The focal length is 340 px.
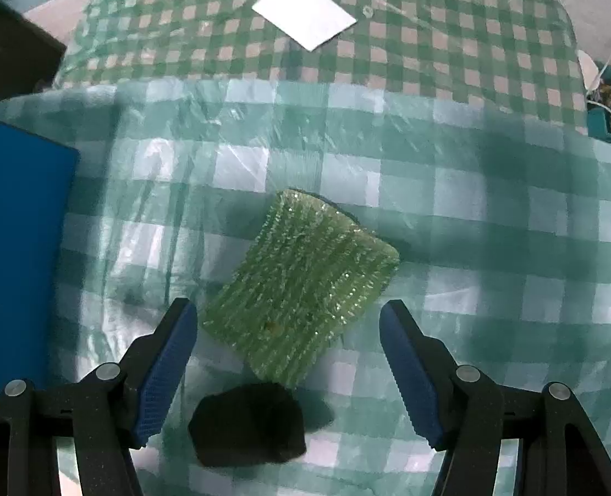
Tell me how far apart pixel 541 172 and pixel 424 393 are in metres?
0.186

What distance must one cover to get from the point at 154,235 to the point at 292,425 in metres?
0.152

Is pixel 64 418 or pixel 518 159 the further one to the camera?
pixel 518 159

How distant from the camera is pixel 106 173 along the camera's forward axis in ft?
0.727

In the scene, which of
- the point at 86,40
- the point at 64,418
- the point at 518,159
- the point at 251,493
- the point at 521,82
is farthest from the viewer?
the point at 86,40

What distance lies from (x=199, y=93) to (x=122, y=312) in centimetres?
16.8

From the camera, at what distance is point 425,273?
19.6cm

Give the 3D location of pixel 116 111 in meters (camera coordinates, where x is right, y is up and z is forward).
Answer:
(-0.149, 0.106, 0.221)

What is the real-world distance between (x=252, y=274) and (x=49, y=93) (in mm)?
272

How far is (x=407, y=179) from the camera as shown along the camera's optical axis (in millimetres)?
197

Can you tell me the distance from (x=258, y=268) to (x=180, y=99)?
0.133 m

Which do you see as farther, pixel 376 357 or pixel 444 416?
pixel 376 357

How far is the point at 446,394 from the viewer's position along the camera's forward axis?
75 millimetres

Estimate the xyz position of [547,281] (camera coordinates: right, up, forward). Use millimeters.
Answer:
(162, -26, 184)

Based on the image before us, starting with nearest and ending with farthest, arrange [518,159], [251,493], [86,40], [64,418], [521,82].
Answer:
[64,418], [518,159], [251,493], [521,82], [86,40]

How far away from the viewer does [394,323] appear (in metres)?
0.110

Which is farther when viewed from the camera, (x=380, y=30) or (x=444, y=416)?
(x=380, y=30)

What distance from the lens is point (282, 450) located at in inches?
6.69

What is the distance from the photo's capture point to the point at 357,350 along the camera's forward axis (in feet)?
0.657

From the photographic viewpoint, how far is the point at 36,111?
0.765 feet

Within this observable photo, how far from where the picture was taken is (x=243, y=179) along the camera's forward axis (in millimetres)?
209

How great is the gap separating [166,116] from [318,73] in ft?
1.276

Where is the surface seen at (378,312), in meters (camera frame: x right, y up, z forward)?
(0.044, -0.039, 0.199)
